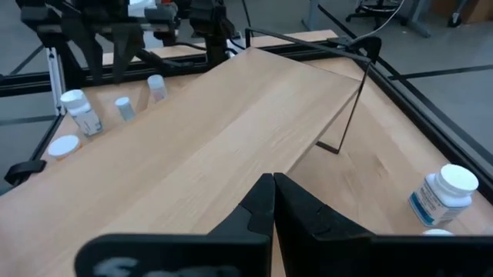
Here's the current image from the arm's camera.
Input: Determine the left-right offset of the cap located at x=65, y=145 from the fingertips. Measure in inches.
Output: 11.8 to the left
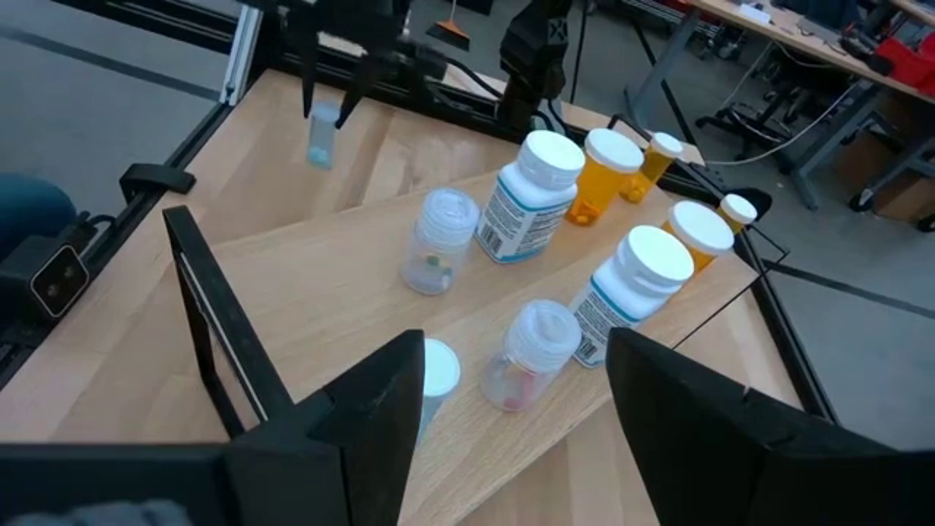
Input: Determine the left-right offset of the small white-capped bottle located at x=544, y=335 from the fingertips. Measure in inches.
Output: 0.9 to the right
